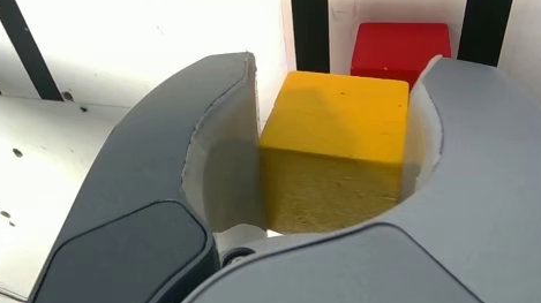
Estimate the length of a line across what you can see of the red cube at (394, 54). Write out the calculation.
Physical size ≈ 3.9 cm
Opposite edges: (353, 54), (449, 56)
Apparent size = sqrt((449 - 353)^2 + (56 - 54)^2) = 96 px
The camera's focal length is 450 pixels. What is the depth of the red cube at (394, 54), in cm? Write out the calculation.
Depth = focal length * physical size / apparent size = 450 * 3.9 / 96 = 18.3 cm
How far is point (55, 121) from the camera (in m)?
0.332
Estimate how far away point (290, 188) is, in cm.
12.2
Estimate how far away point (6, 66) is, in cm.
30.9
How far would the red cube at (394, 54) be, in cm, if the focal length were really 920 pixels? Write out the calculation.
Depth = focal length * physical size / apparent size = 920 * 3.9 / 96 = 37.4 cm
